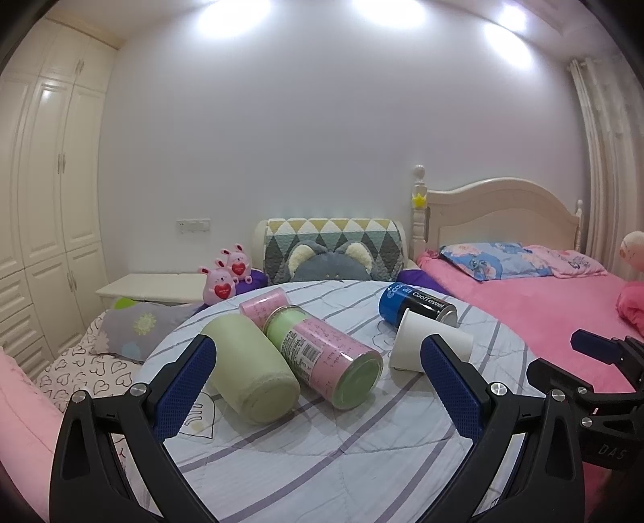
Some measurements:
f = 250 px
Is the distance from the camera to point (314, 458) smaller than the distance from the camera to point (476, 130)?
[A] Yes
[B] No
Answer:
[A] Yes
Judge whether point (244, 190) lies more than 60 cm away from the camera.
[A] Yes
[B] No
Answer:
[A] Yes
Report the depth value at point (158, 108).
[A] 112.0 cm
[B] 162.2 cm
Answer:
[A] 112.0 cm
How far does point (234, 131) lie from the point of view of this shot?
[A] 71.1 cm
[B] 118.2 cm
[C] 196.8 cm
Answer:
[B] 118.2 cm
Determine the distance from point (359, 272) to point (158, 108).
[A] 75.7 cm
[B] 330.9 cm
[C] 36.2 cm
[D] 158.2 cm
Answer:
[D] 158.2 cm
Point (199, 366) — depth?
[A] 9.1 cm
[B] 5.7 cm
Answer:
[A] 9.1 cm
